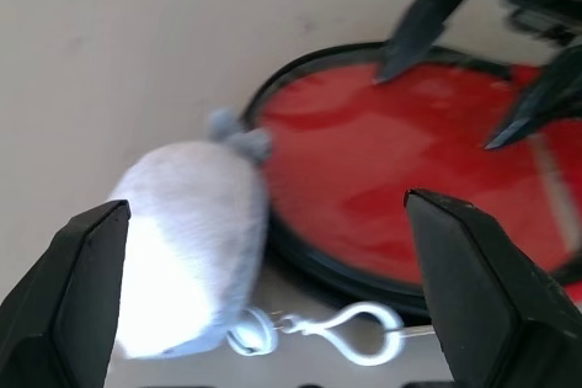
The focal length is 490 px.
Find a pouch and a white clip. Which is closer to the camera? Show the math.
Pouch: pixel (191, 249), depth ≈ 16.9 cm
White clip: pixel (338, 331), depth ≈ 20.4 cm
Depths: 16.9 < 20.4
Closer to the camera: pouch
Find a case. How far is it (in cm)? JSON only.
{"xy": [330, 266], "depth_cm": 21.2}
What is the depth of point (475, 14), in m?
0.353
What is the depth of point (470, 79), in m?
0.283
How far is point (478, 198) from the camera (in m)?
0.235
